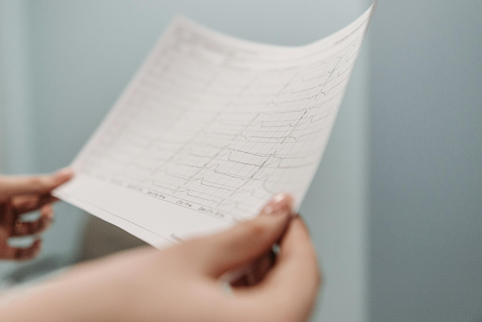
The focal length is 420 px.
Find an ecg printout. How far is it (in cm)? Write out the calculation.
Pixel: (213, 132)
Opposite edges: (76, 205), (370, 17)
Span in the image = √((370 − 76)² + (205 − 17)²) = 349 px
Physical span ≈ 27.0 cm
Distance from the camera = focal length × physical span / span in the image = 420 × 27.0 / 349 = 32.5 cm
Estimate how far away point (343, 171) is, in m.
0.44
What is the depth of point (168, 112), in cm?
40.7
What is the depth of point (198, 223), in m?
0.26
